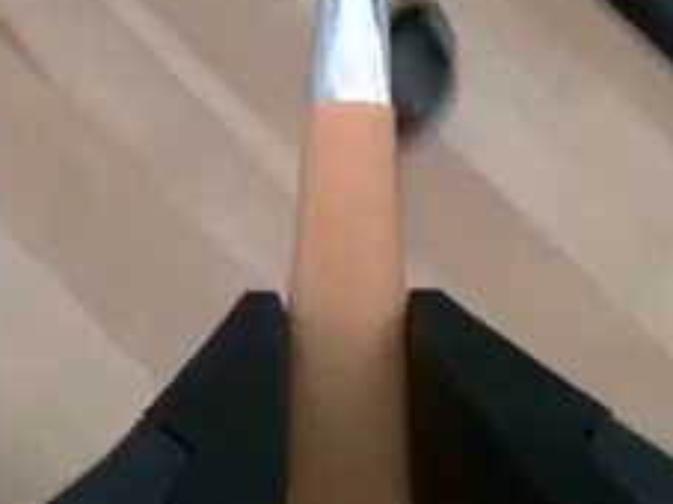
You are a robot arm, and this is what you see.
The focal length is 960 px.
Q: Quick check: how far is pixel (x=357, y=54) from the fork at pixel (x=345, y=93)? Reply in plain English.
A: In the real scene, pixel (x=357, y=54) and the fork at pixel (x=345, y=93) are separated by 0.5 cm, point to point.
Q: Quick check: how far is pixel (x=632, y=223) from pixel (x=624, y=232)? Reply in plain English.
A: In the real scene, pixel (x=632, y=223) and pixel (x=624, y=232) are separated by 0.6 cm, point to point.
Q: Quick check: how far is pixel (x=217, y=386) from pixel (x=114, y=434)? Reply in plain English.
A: In the real scene, pixel (x=217, y=386) and pixel (x=114, y=434) are separated by 26.1 cm, point to point.
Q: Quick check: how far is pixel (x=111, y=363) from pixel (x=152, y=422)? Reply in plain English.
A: In the real scene, pixel (x=111, y=363) and pixel (x=152, y=422) are separated by 26.6 cm, point to point.
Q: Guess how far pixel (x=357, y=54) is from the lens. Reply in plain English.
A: Pixel (x=357, y=54) is at a depth of 11.8 cm.
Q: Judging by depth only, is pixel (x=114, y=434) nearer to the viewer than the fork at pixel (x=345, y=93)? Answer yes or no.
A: No
